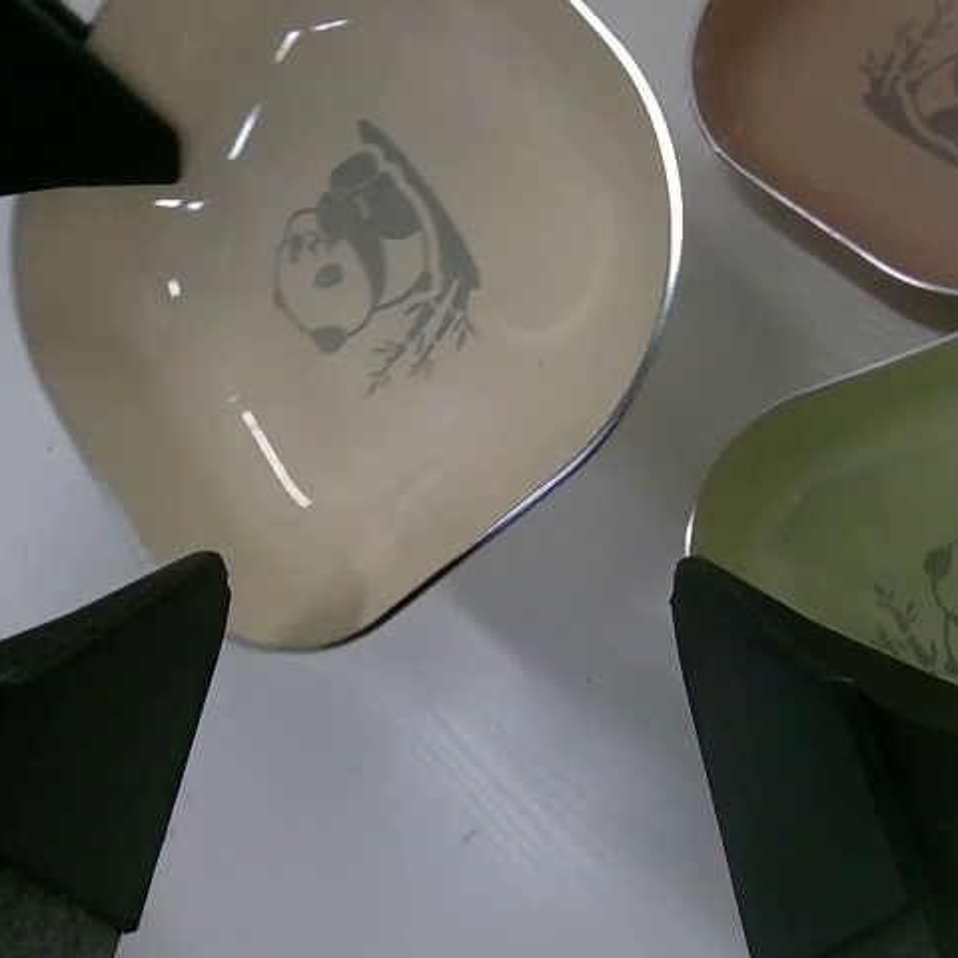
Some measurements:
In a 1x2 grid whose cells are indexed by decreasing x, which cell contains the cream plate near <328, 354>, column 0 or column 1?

column 1

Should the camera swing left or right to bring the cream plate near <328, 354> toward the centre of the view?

left

